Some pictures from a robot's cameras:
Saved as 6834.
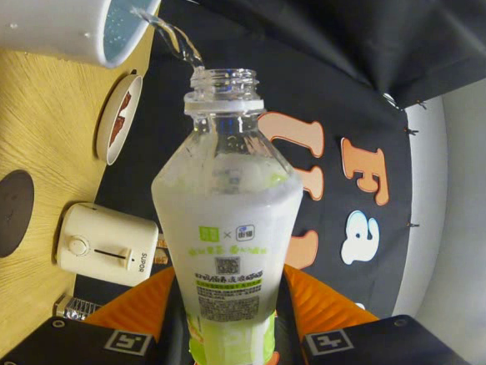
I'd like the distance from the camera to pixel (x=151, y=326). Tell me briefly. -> The depth is 8.5 centimeters.
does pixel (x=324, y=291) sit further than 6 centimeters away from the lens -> yes
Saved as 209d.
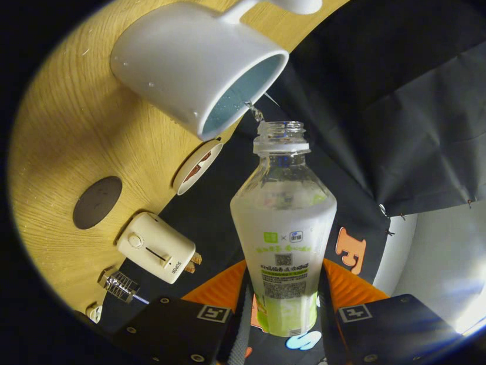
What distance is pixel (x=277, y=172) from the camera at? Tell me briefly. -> I'd say 9.1 centimeters.
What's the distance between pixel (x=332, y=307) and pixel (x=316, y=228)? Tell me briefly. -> Just about 5.0 centimeters.
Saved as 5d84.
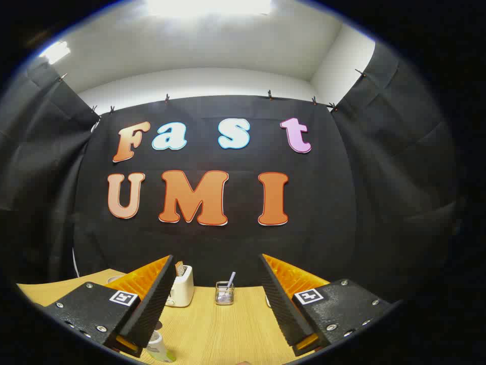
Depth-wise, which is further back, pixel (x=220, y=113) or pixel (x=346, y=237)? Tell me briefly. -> Probably pixel (x=220, y=113).
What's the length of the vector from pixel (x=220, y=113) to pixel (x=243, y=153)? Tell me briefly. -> Roughly 36.2 centimeters in a straight line.
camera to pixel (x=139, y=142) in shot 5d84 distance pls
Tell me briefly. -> It's 86.4 centimeters away.
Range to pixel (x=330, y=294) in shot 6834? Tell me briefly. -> I'd say 10.8 centimeters.
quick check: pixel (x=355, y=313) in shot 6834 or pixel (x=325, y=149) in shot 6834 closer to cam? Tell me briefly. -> It looks like pixel (x=355, y=313) in shot 6834 is nearer.
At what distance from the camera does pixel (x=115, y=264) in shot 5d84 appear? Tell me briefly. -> Depth: 60.4 centimeters.
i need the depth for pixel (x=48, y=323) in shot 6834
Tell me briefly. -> Its depth is about 6.4 centimeters.
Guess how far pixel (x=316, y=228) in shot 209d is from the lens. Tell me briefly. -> It's roughly 8.1 centimeters from the lens.
